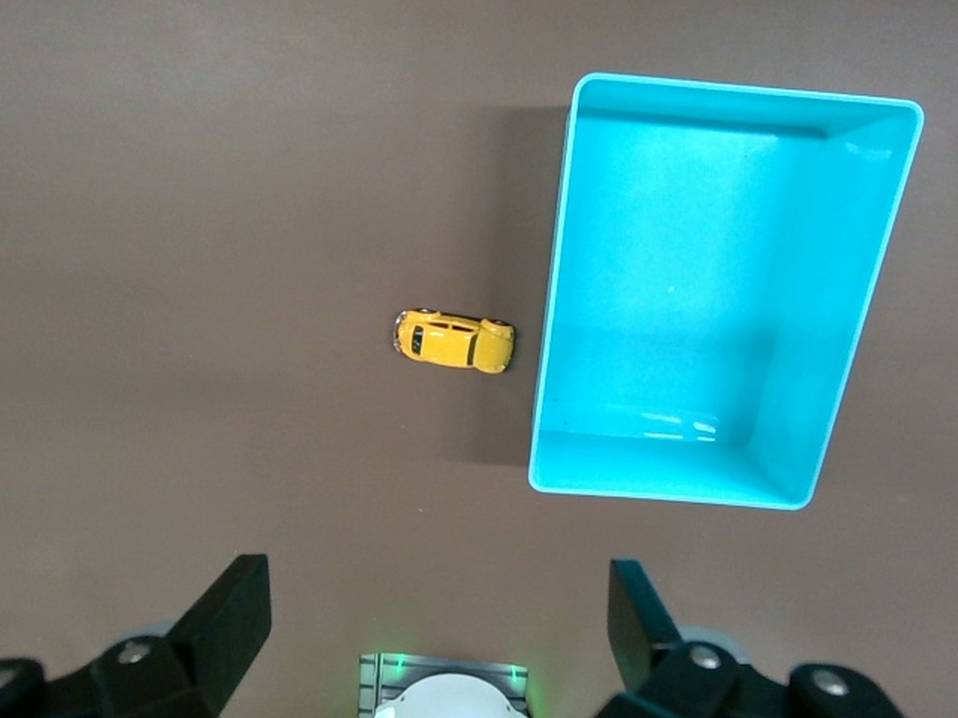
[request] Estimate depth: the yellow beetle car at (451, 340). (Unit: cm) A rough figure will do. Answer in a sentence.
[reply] The estimated depth of the yellow beetle car at (451, 340) from the camera is 52 cm.
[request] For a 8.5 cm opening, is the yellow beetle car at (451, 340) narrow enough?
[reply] Yes
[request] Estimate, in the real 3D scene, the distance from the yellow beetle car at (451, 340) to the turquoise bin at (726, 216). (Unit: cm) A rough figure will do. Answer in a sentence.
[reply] The distance separating the yellow beetle car at (451, 340) and the turquoise bin at (726, 216) is roughly 27 cm.
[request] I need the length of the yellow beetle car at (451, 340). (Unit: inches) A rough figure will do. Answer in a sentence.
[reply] Judging from the image, the yellow beetle car at (451, 340) is about 4 in long.
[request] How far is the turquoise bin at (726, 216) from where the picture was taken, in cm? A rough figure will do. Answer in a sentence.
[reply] The distance between the lens and the turquoise bin at (726, 216) is 51 cm.
